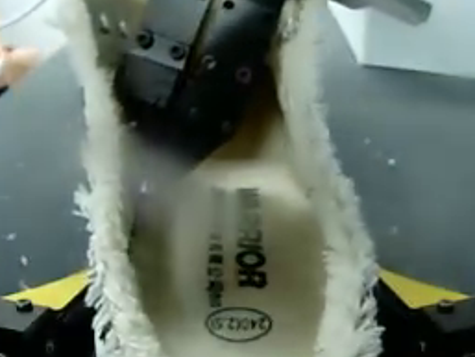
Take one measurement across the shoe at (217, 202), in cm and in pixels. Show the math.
Actual span ≈ 6.7 cm
Endpoints: (87, 218), (351, 186)
Span in pixels = √((351 - 87)² + (218 - 186)²) = 266 px
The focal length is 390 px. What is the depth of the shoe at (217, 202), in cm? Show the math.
Depth = focal length × actual span / span in pixels = 390 × 6.7 / 266 = 9.8 cm
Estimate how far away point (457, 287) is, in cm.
12.9
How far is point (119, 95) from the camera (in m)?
0.13
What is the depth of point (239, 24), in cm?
12.5
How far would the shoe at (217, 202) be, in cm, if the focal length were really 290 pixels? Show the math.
Depth = focal length × actual span / span in pixels = 290 × 6.7 / 266 = 7.3 cm
